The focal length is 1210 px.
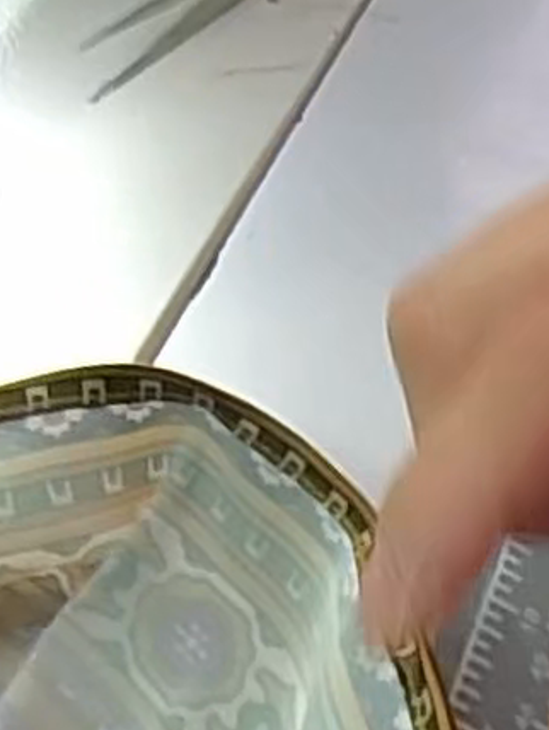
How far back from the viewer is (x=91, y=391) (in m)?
0.232

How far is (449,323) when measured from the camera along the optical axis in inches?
6.65

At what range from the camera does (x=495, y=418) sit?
14.9 centimetres

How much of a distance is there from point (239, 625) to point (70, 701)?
34mm

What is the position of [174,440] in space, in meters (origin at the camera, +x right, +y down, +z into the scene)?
(-0.019, 0.015, 0.239)

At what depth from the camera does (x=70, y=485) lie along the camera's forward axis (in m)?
0.230

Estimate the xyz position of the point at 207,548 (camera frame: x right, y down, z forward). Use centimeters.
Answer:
(-1.3, 3.5, 23.3)

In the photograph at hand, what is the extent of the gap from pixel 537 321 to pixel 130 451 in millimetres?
104

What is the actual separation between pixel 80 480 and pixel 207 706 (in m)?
0.048

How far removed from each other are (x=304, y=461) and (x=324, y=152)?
0.391 feet

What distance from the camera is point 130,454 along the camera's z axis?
9.30 inches

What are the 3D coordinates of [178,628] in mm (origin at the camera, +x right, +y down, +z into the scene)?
(-18, 49, 232)

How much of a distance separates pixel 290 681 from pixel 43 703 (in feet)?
0.151

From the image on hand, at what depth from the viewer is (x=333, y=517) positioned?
22.0cm

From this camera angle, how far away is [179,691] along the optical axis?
0.743 ft

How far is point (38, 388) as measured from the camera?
0.759ft

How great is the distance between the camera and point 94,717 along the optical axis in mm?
229

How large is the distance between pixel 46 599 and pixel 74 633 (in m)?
0.014

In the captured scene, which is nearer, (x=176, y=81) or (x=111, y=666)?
(x=111, y=666)
